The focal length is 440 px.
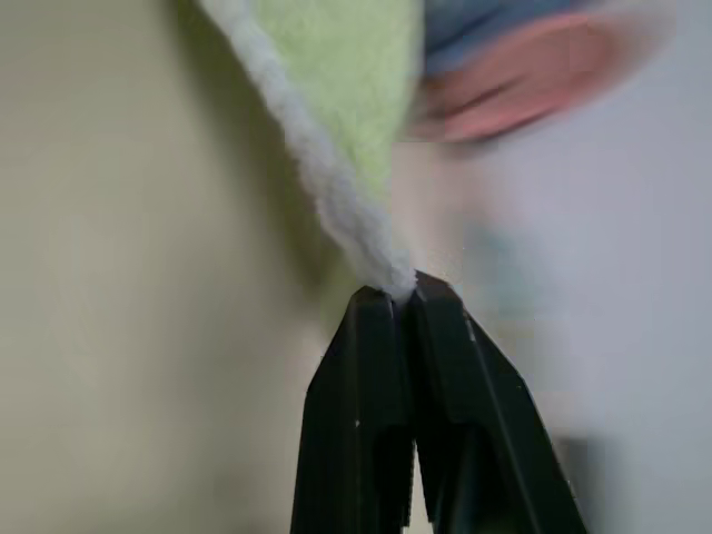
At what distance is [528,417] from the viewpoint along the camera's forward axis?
6.2 centimetres

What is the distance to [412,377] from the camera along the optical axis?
70 mm

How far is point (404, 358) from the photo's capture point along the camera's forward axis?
0.231 ft

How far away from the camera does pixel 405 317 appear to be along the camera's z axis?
0.08 metres

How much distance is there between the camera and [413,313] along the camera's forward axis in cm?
7.6

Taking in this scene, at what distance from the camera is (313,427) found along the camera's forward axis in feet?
0.20

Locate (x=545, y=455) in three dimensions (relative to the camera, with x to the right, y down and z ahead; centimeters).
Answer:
(2.6, 2.5, 5.8)

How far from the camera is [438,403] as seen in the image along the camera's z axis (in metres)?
0.06

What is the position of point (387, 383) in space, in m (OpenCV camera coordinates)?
(0.005, 0.017, 0.063)

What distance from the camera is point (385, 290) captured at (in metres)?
0.08

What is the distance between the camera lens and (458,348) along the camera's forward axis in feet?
0.22
